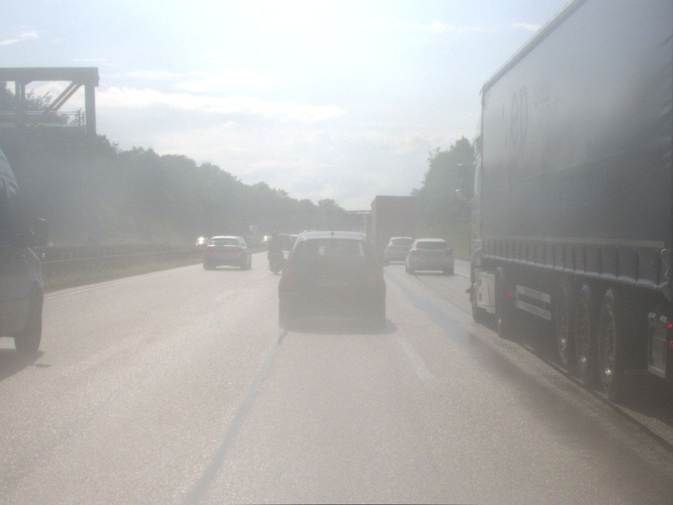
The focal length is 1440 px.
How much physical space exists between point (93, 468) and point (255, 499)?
1.62m

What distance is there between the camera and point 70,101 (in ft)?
182

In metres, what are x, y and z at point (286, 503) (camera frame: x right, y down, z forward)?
(-0.29, 1.45, 8.38)

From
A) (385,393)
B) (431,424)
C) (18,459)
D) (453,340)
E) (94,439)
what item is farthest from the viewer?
(453,340)

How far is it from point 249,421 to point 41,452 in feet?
7.38

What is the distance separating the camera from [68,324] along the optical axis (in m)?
24.4

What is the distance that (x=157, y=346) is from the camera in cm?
1978

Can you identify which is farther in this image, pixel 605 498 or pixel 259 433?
pixel 259 433

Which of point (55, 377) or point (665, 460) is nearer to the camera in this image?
point (665, 460)

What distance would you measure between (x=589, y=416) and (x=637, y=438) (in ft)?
4.38

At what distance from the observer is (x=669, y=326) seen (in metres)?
10.1

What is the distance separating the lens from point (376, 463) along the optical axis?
9.90m

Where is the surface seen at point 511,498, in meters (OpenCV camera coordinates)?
(1.04, 1.45, 8.54)

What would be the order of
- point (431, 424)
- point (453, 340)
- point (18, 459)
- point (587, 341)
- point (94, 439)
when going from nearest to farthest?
1. point (18, 459)
2. point (94, 439)
3. point (431, 424)
4. point (587, 341)
5. point (453, 340)

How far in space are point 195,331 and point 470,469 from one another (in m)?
13.5

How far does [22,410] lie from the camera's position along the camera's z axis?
1272 centimetres

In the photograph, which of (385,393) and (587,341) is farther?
(587,341)

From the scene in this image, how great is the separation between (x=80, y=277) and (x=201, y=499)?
33868mm

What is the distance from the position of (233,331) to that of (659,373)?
530 inches

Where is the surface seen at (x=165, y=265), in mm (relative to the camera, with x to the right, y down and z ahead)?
(-7073, 520, 59695)

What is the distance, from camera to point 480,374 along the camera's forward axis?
16.2 metres

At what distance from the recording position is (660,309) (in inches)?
406

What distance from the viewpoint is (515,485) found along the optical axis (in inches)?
358
